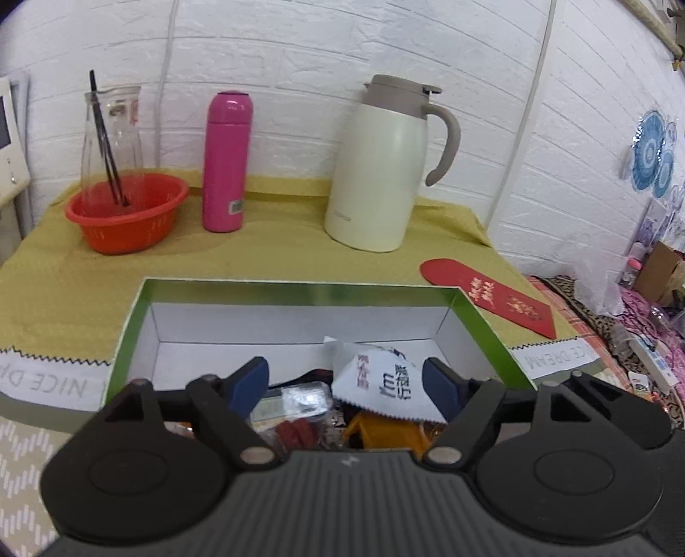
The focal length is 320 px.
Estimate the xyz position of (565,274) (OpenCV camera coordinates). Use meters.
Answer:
(0.675, -0.032, 0.854)

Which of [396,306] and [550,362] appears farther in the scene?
[550,362]

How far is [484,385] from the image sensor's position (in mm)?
98

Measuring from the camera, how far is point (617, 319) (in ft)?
2.153

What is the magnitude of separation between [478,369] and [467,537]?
24.6 cm

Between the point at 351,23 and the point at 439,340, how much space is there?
471 mm

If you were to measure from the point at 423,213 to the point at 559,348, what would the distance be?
343 mm

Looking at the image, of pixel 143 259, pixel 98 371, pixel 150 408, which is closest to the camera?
pixel 150 408

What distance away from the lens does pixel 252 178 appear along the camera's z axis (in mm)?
476

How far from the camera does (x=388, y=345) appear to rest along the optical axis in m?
0.305

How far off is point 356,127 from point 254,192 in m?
0.195

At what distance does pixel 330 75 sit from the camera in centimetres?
41.6

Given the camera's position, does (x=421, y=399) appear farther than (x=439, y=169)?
No

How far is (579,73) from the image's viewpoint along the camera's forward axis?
18.69 inches

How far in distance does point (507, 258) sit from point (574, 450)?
2.584ft

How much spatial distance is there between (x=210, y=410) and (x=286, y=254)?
0.356 m

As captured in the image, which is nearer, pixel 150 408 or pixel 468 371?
pixel 150 408

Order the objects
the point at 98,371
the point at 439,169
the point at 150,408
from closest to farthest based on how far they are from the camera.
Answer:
the point at 150,408
the point at 98,371
the point at 439,169

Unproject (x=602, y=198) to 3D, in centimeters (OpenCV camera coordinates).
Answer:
(75.4, -26.1, 72.0)

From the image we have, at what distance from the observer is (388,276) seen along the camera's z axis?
0.431 metres

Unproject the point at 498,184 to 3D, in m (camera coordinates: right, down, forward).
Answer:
(0.312, -0.216, 0.612)

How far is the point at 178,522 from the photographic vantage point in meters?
0.035

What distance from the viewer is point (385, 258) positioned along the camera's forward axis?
47.1 centimetres
